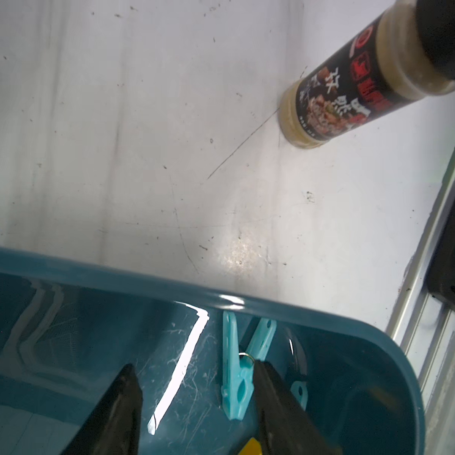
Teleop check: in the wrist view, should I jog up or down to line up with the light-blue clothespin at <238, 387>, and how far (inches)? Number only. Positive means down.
+1.9
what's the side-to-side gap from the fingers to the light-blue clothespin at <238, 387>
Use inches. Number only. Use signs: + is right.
+1.0
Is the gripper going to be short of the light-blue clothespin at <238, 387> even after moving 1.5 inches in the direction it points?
no
